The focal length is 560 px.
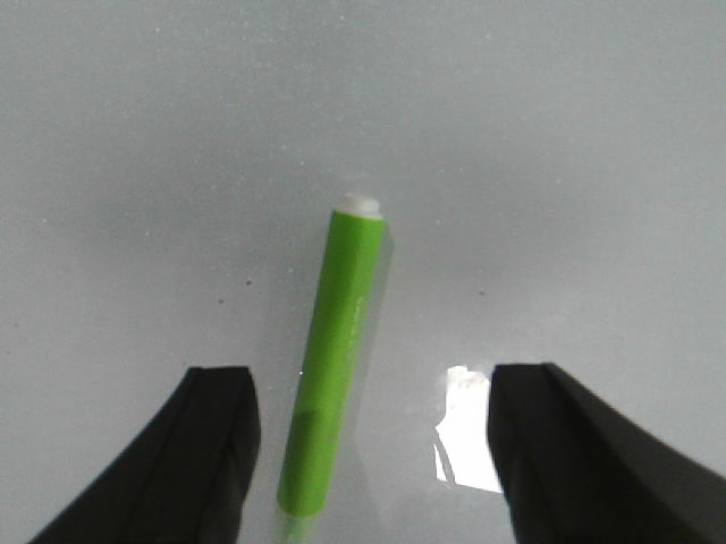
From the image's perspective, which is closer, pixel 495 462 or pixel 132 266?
pixel 495 462

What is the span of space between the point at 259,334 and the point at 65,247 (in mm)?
67

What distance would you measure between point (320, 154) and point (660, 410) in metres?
0.129

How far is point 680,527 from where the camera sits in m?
0.064

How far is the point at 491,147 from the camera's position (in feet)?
0.545

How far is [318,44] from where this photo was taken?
16.6cm

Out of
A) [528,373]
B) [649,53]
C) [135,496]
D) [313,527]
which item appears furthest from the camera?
[313,527]

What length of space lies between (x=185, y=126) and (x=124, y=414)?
9.4cm

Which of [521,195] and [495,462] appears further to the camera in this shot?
[521,195]

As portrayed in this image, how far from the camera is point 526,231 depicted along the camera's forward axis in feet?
0.551

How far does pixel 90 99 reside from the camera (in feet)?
0.564

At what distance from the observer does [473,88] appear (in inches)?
6.49

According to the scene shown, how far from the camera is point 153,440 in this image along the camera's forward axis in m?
0.088

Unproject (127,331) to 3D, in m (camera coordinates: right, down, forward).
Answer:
(-0.074, 0.023, 0.179)

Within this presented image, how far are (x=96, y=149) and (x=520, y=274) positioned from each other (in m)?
0.135

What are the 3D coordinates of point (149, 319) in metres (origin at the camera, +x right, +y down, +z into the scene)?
(-0.067, 0.019, 0.178)

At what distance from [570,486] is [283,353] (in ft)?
0.365

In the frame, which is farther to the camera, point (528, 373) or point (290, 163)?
point (290, 163)

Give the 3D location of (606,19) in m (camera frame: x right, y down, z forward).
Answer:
(0.071, -0.068, 0.161)

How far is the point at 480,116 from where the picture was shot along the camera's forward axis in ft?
0.543

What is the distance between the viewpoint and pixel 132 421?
0.596 ft

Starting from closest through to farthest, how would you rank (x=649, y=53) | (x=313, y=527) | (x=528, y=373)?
(x=528, y=373), (x=649, y=53), (x=313, y=527)

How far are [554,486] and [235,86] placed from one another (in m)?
0.139
